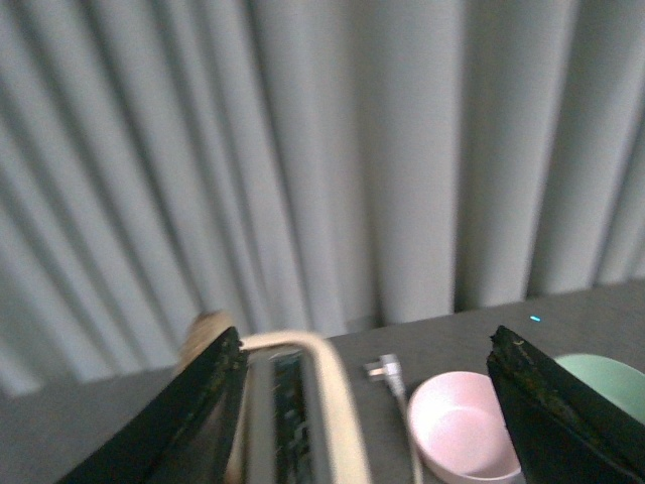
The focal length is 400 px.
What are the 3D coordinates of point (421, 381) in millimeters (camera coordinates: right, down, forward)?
(123, 165, 496)

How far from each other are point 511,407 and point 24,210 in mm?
479

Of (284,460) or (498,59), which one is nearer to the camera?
(284,460)

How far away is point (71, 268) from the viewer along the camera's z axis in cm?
45.3

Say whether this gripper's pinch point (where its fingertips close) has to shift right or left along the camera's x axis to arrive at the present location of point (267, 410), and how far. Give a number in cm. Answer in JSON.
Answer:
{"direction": "left", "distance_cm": 5.0}

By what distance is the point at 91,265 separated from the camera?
1.515 ft

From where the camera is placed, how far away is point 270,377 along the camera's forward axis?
1.071 ft

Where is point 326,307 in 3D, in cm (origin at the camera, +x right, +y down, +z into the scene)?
(0.5, 7.9, 54.2)

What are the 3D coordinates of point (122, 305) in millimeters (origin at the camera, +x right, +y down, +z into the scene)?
(-247, 71, 495)

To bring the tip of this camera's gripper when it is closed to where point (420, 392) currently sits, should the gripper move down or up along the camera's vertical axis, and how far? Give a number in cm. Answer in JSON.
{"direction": "down", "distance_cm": 13.2}

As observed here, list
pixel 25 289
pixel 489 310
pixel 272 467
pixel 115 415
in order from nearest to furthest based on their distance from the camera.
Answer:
1. pixel 272 467
2. pixel 25 289
3. pixel 115 415
4. pixel 489 310

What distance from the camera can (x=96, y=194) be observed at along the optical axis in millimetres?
416

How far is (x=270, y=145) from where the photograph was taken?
416 millimetres

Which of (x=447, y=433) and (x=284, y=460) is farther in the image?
(x=447, y=433)

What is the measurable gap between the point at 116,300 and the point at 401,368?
36.8 cm

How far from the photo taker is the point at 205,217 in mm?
452

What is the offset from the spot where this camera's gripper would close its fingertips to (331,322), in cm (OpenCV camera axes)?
(0.3, 8.2, 45.7)

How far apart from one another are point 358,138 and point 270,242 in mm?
157

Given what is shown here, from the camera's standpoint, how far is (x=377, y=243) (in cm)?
54.3

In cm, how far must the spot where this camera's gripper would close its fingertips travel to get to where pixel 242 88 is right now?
33.5

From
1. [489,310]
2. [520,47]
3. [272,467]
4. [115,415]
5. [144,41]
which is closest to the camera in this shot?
[272,467]

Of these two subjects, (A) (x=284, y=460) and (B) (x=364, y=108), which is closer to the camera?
(A) (x=284, y=460)

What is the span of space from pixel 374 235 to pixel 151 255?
278 millimetres

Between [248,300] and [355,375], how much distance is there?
0.550ft

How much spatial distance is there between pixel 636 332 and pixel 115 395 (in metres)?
0.70

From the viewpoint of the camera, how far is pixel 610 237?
0.57 metres

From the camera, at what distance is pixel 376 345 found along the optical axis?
56.4cm
